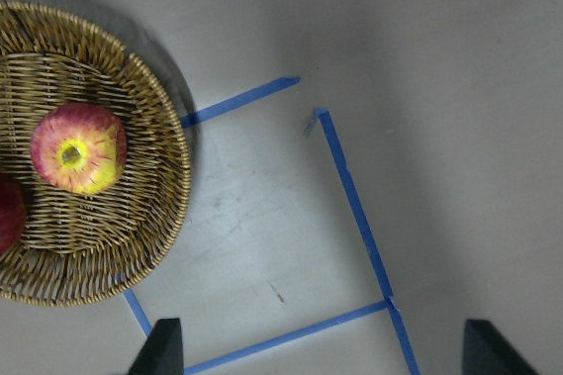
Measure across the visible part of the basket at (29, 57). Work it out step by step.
Physical span ≈ 24.2 cm
Edges: (73, 15), (73, 305)
Apparent span = 305 - 15 = 290 px
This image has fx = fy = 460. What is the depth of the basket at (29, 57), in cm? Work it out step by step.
Distance from the camera = focal length * physical span / apparent span = 460 * 24.2 / 290 = 38.4 cm
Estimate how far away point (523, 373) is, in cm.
10.8
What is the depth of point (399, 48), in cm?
39.1
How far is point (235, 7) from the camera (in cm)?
37.2
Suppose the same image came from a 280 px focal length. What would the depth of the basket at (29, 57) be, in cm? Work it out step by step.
Distance from the camera = focal length * physical span / apparent span = 280 * 24.2 / 290 = 23.4 cm
